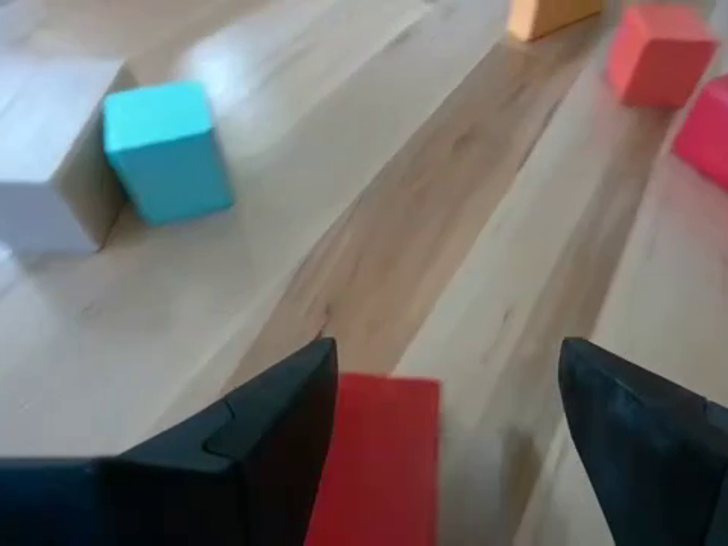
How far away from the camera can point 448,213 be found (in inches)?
6.65

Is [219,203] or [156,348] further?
[219,203]

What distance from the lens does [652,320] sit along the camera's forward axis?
141mm

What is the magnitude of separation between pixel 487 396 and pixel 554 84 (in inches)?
6.13

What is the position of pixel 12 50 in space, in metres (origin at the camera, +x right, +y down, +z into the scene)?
(-0.155, -0.099, 0.233)

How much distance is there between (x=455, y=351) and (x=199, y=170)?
9.5 centimetres

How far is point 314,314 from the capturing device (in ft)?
0.478

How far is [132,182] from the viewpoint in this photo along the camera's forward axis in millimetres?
153

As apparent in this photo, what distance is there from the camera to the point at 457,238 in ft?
0.531

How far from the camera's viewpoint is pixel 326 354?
0.097 metres

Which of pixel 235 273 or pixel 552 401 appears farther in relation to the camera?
pixel 235 273

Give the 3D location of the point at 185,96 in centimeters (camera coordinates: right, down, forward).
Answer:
(-5.5, -5.5, 15.9)

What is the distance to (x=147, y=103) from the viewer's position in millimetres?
157

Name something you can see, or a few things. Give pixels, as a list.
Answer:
- red block [372, 461]

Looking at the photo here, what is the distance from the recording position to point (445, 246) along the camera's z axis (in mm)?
160

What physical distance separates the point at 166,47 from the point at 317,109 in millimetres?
86

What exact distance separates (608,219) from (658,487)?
118 mm

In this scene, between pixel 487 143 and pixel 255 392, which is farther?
pixel 487 143
